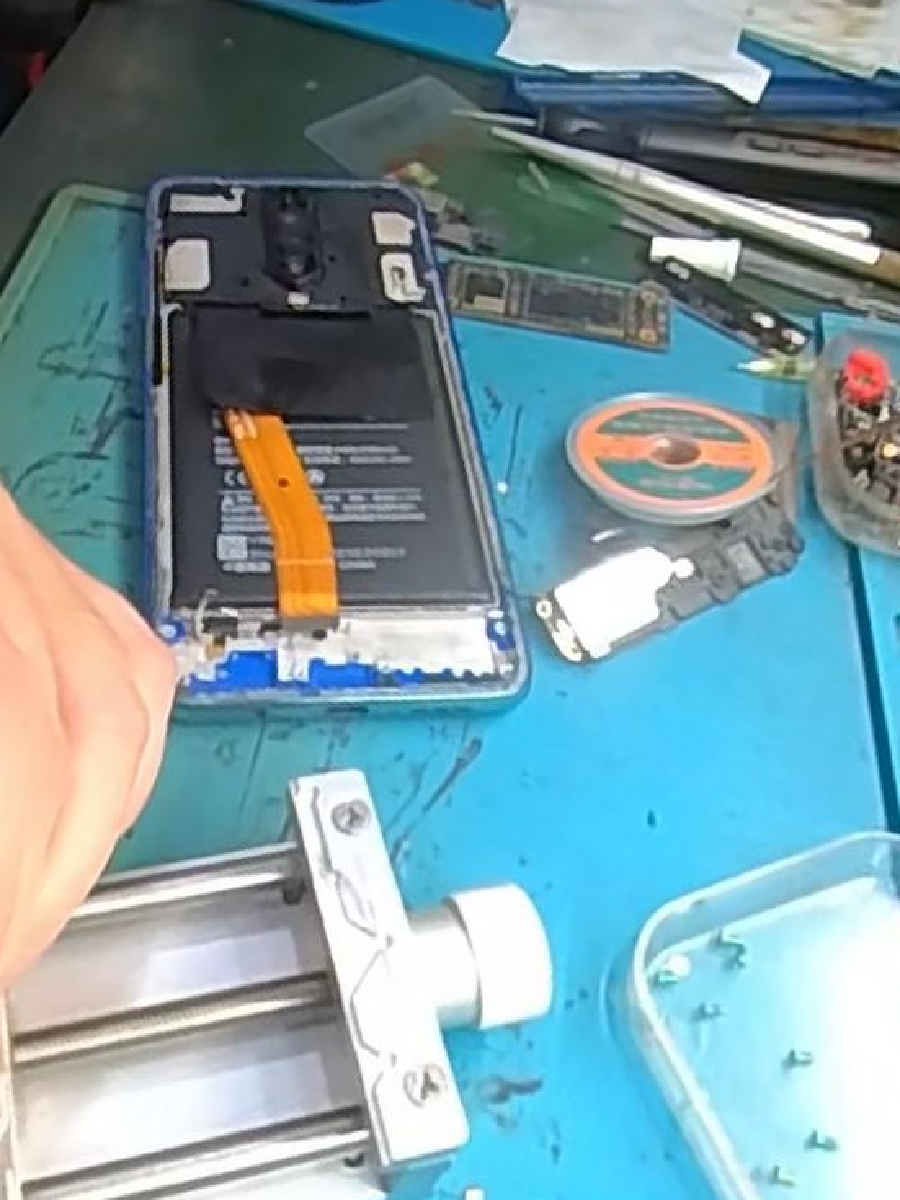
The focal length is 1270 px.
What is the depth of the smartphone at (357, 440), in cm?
29.4
